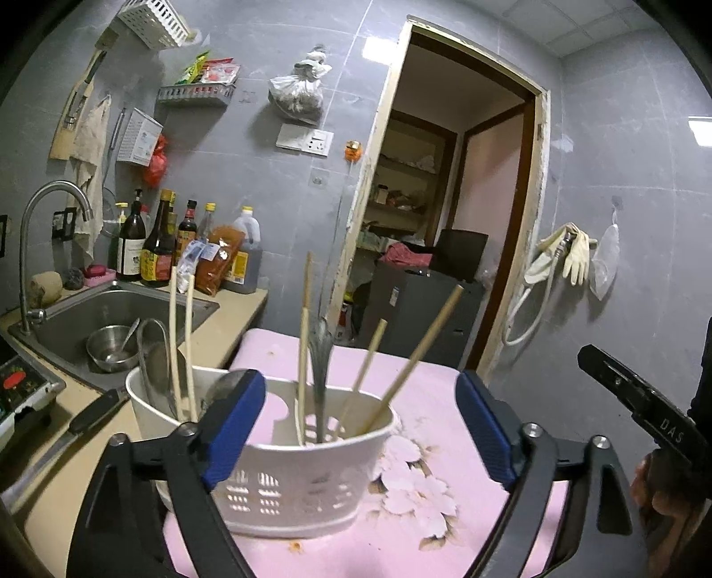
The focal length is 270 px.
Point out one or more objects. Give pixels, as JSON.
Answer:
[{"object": "curved faucet", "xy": [24, 230]}, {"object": "steel sink", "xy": [111, 311]}]

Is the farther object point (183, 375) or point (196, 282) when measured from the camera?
point (196, 282)

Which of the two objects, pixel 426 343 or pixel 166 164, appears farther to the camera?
pixel 166 164

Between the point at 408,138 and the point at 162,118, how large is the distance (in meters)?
1.93

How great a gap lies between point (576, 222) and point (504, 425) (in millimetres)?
1163

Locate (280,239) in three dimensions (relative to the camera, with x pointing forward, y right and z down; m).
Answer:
(0.816, -0.240, -0.189)

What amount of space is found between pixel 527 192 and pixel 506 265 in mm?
343

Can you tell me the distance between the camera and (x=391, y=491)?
232mm

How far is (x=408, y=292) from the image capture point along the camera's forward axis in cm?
131.0

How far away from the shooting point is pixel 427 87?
162.1cm

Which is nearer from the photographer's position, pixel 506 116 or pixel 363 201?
pixel 363 201

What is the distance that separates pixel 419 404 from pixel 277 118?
0.88 metres

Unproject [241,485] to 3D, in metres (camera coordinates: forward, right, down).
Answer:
(0.131, -0.073, 0.116)

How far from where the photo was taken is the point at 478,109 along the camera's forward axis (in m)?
1.61

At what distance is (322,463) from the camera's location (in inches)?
5.53

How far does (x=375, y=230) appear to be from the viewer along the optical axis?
210.3 centimetres

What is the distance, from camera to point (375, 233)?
2110 mm

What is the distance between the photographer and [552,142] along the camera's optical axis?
0.84m
